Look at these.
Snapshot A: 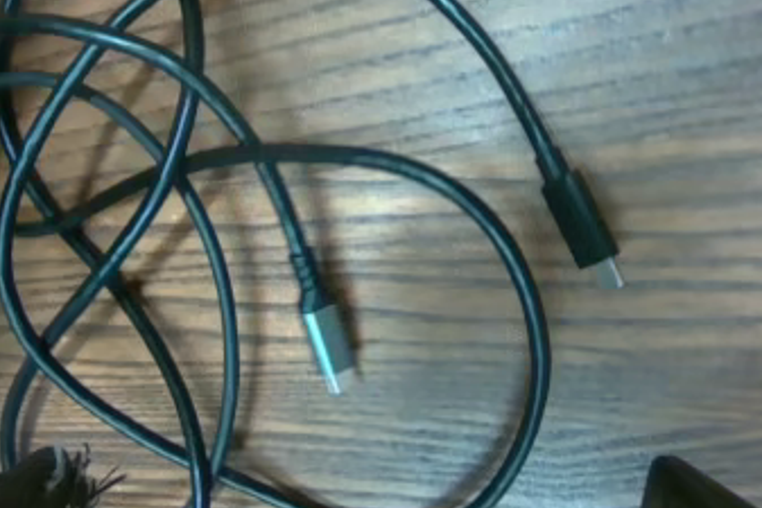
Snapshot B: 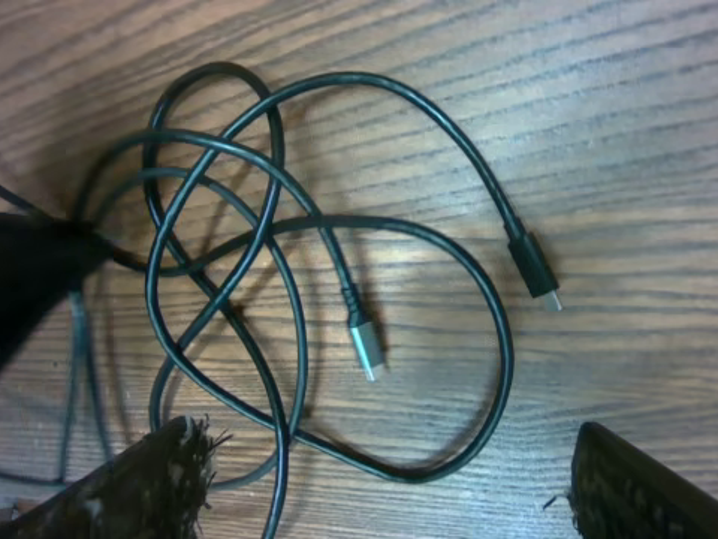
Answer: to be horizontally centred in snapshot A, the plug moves left.
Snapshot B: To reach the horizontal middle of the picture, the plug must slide left.
